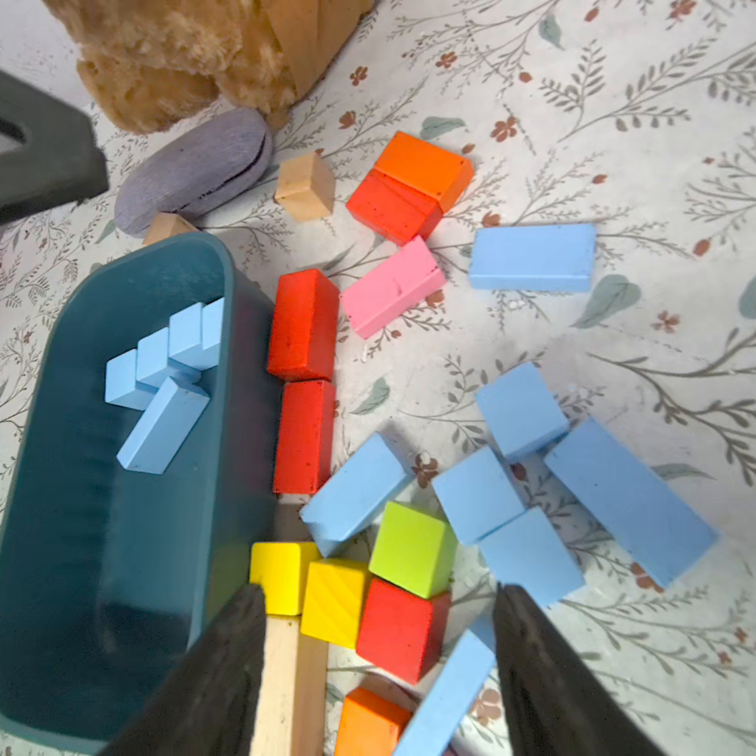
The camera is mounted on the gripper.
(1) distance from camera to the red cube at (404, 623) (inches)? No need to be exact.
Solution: 7 inches.
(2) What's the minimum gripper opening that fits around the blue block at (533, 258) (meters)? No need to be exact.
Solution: 0.03 meters.
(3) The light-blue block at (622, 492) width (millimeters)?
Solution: 28 millimeters.
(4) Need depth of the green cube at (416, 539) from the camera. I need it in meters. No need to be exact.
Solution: 0.19 meters.
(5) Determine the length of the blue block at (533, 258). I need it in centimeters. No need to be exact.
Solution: 6 centimeters.
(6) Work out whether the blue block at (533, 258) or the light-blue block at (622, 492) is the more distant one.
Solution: The blue block.
